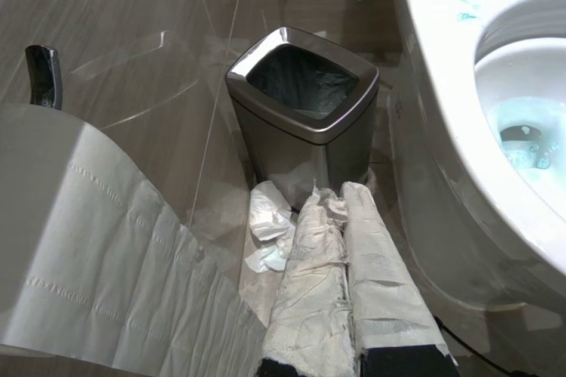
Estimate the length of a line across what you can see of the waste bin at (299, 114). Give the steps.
Actual span ≈ 25.1 cm
Edge pixels: (242, 133), (377, 90)
Apparent span = √((377 - 242)² + (133 - 90)²) = 142 px
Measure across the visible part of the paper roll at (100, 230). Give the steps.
Actual span ≈ 10.6 cm
Edge pixels: (76, 358), (117, 146)
Apparent span = √((117 - 76)² + (358 - 146)²) = 216 px
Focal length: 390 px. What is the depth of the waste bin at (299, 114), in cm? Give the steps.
Distance = focal length × actual span / apparent span = 390 × 25.1 / 142 = 68.9 cm
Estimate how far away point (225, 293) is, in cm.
39.0
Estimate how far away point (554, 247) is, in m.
0.34
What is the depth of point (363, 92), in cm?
60.6
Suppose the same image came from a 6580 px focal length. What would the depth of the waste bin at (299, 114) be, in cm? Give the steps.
Distance = focal length × actual span / apparent span = 6580 × 25.1 / 142 = 1163.1 cm
